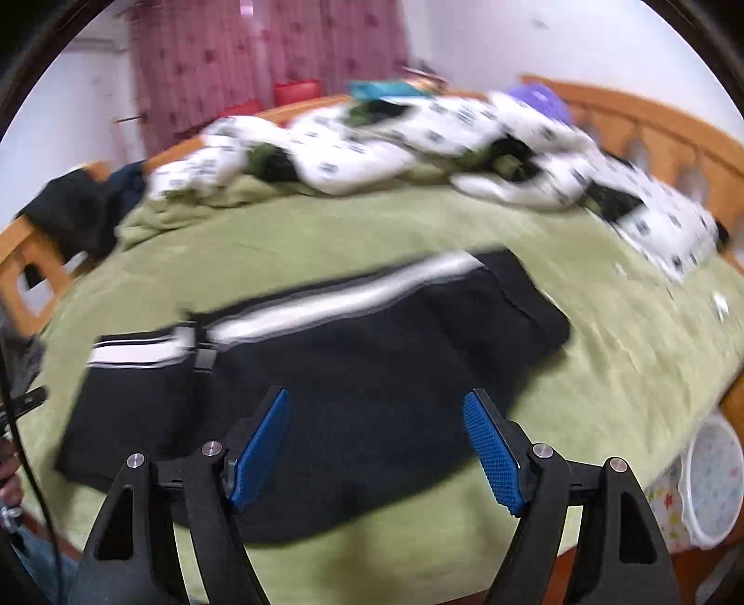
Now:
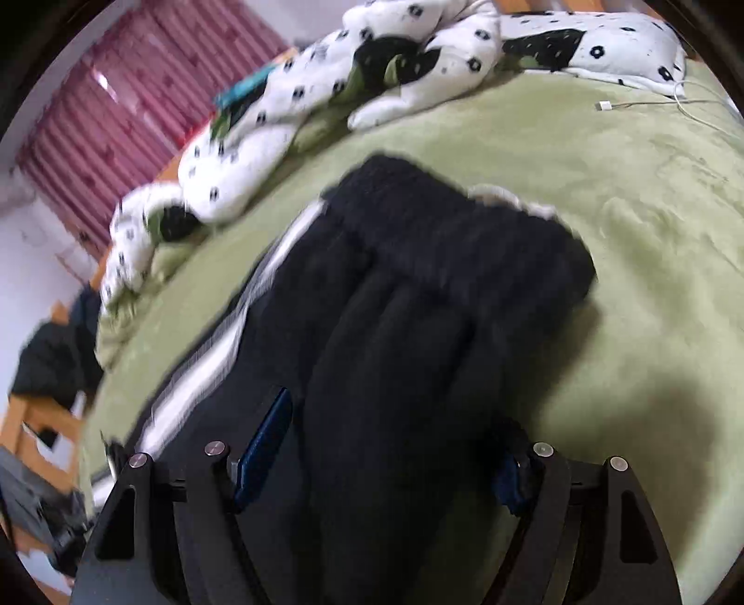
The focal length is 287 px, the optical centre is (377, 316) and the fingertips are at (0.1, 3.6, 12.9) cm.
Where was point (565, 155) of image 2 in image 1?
[582, 291]
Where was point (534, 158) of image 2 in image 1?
[568, 285]
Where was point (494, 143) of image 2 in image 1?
[551, 265]
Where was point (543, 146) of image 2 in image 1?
[574, 280]
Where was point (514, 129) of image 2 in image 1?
[564, 260]
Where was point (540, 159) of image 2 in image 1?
[570, 287]
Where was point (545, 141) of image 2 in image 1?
[577, 278]
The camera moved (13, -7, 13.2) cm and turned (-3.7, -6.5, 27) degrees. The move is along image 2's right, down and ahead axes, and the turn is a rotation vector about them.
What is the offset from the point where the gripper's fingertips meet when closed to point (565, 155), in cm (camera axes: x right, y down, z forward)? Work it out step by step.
In image 1: (582, 291)
Lens distortion: too large to triangulate
Estimated depth ≈ 14.3 cm
Right of the camera ≈ 13.1 cm
Down from the camera ≈ -11.2 cm
Offset = (right, down, depth) - fingertips = (13.1, -11.2, 14.3) - (0.1, 3.6, 12.9) = (13.0, -14.8, 1.4) cm
Would closing now pinch that exact spot? no
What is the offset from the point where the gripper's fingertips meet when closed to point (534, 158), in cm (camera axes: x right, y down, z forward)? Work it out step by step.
In image 1: (568, 285)
Lens distortion: too large to triangulate
Estimated depth ≈ 15.7 cm
Right of the camera ≈ 11.1 cm
Down from the camera ≈ -11.1 cm
Offset = (right, down, depth) - fingertips = (11.1, -11.1, 15.7) - (0.1, 3.6, 12.9) = (11.0, -14.7, 2.8) cm
Would closing now pinch that exact spot? no
